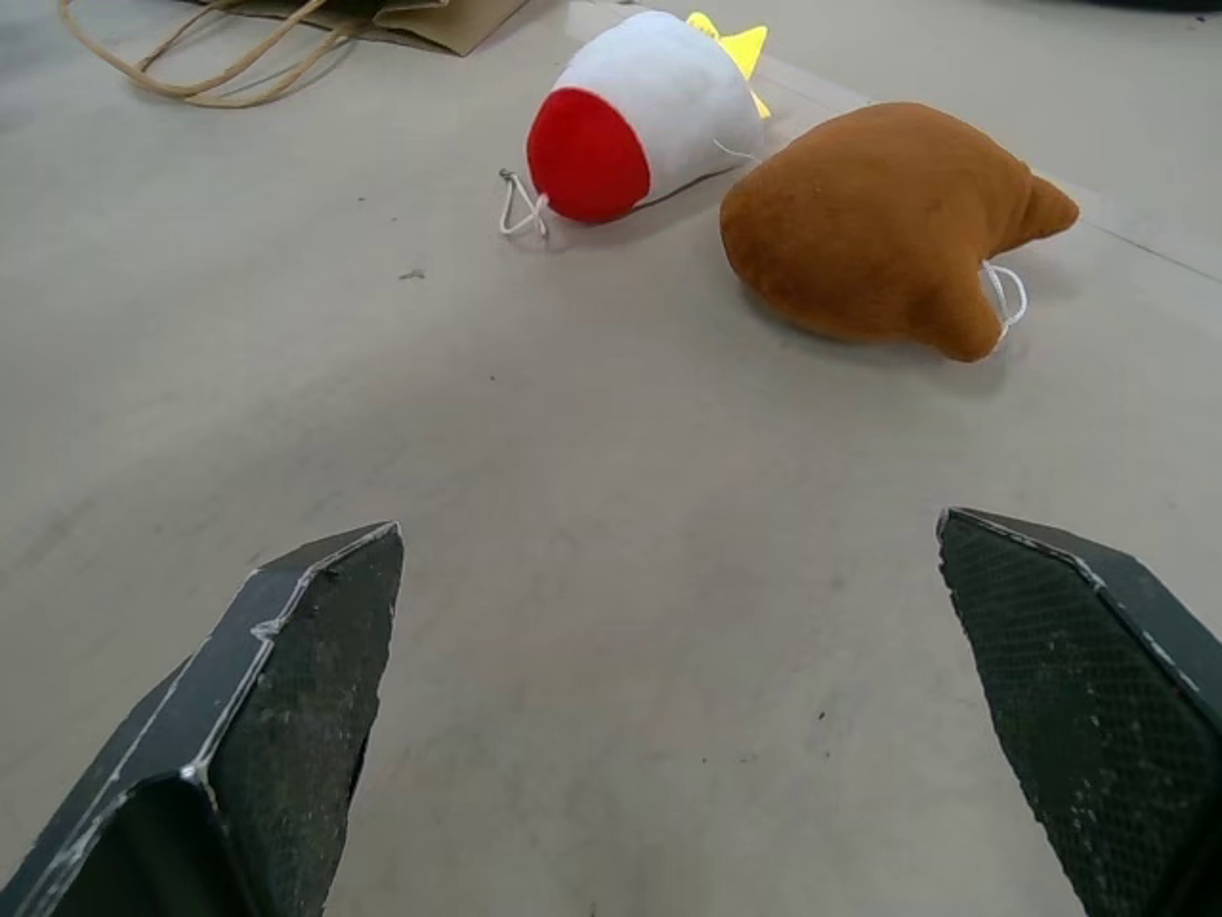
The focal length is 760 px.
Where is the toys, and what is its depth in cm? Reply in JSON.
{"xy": [879, 220], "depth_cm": 20.9}
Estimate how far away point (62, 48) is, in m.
0.356
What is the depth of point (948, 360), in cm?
22.2
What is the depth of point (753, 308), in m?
0.239
